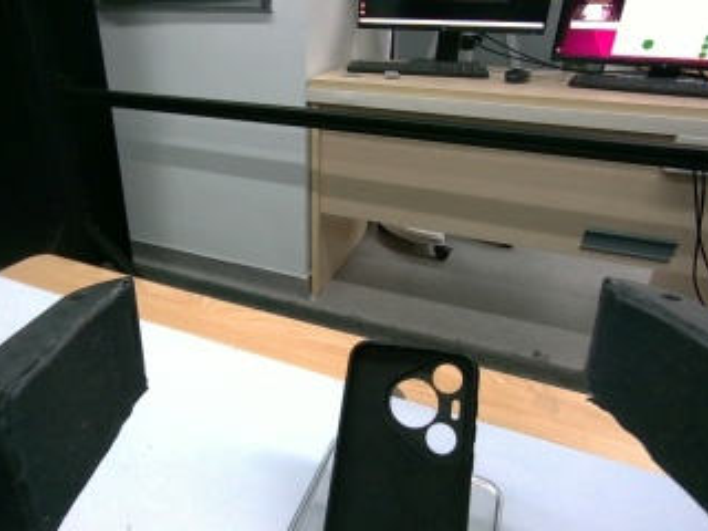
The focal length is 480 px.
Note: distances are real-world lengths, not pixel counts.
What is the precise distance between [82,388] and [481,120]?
1.30 meters

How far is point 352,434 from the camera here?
29.0 centimetres

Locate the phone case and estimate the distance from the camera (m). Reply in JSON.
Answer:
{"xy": [401, 450], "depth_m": 0.284}

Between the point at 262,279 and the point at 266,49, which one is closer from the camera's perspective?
the point at 266,49

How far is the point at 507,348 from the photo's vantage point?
5.080 ft

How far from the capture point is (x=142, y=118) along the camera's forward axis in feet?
5.35

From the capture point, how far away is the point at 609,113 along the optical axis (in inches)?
45.31

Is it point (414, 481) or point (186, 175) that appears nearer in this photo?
point (414, 481)

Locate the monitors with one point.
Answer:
(664, 23)

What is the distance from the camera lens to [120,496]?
0.33 meters

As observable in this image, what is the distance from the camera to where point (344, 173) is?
1.51 m

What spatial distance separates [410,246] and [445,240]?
0.17m

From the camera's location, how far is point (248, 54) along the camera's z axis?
138.8 centimetres

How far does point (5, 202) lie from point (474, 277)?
165.0 centimetres

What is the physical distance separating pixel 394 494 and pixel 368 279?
161.6cm

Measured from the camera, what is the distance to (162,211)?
1776 mm

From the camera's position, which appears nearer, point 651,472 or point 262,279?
point 651,472

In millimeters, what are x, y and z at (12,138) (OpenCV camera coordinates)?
(-1019, -380, 1355)

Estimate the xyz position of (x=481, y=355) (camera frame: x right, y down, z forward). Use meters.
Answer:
(0.389, 0.276, 1.511)
